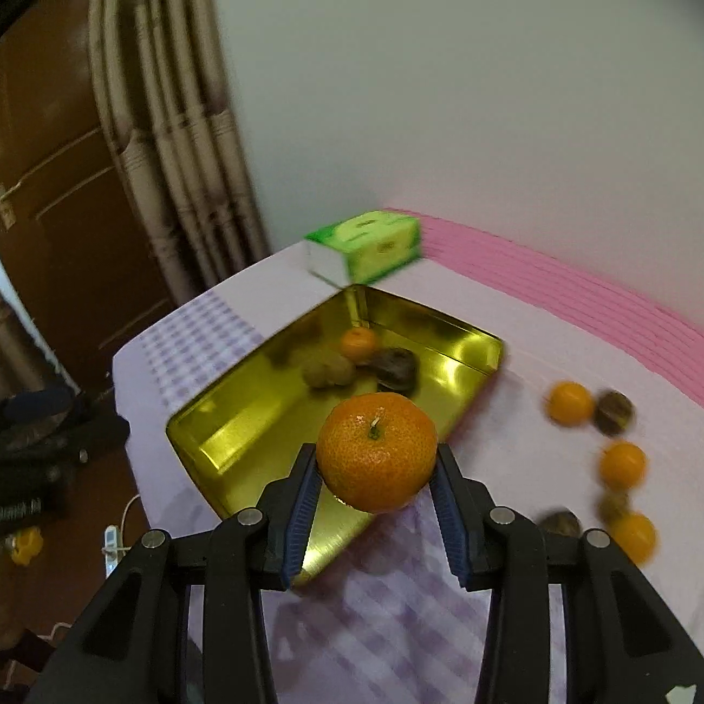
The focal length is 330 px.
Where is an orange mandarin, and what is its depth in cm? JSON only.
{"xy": [376, 451], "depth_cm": 10.6}
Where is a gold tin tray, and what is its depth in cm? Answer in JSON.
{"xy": [215, 434], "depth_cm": 30.2}
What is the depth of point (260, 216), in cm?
113.9
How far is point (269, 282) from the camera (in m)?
0.508
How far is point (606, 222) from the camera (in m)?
0.383
